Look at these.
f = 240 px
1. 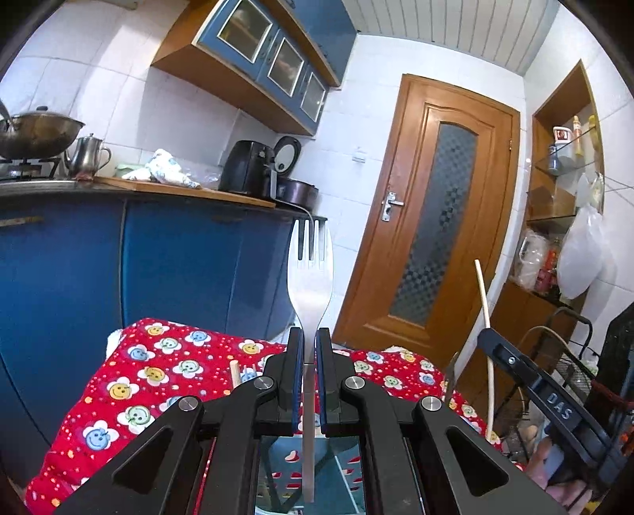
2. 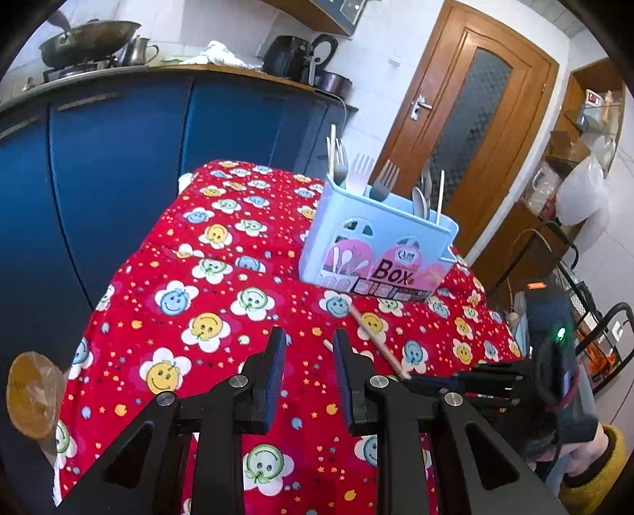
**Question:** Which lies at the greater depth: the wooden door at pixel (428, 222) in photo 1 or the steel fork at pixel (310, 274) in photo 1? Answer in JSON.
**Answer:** {"result": "wooden door"}

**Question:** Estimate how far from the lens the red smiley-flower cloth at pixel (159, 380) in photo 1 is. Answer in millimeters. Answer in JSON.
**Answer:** {"result_mm": 234}

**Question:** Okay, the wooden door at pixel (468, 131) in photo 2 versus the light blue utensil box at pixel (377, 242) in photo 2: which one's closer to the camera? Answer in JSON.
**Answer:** {"result": "light blue utensil box"}

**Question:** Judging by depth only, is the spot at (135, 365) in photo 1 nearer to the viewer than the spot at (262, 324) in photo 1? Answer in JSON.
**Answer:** {"result": true}

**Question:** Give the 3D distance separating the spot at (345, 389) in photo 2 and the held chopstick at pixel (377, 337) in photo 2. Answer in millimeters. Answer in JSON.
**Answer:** {"result_mm": 162}

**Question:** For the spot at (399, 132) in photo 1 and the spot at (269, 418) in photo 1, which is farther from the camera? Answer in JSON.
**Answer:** {"result": "spot at (399, 132) in photo 1"}

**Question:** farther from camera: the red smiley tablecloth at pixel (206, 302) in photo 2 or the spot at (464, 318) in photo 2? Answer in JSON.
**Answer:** {"result": "spot at (464, 318) in photo 2"}

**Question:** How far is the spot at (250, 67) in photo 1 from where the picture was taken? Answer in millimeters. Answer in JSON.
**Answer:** {"result_mm": 727}

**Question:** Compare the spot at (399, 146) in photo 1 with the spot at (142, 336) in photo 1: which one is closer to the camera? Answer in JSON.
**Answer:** {"result": "spot at (142, 336) in photo 1"}

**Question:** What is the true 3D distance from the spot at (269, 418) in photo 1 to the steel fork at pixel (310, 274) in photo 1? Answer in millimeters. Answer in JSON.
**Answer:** {"result_mm": 86}

